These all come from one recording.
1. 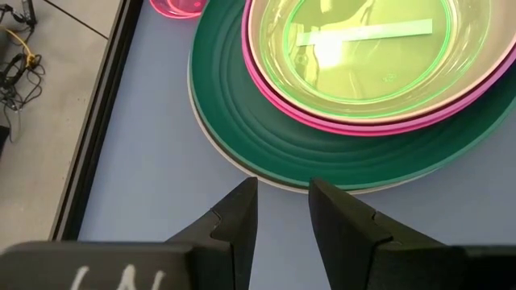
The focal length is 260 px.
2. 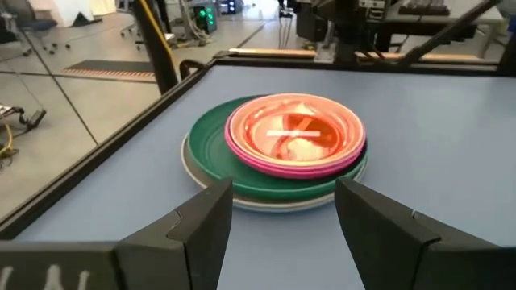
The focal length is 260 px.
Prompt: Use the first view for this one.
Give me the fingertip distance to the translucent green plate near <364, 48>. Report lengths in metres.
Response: ~0.147 metres.

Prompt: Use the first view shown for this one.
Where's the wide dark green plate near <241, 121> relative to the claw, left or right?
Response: Left.

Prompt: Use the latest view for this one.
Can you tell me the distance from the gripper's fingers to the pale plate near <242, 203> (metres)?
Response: ~0.196 metres.

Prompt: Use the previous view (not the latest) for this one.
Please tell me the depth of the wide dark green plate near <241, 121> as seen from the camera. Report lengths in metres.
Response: ~0.227 metres.

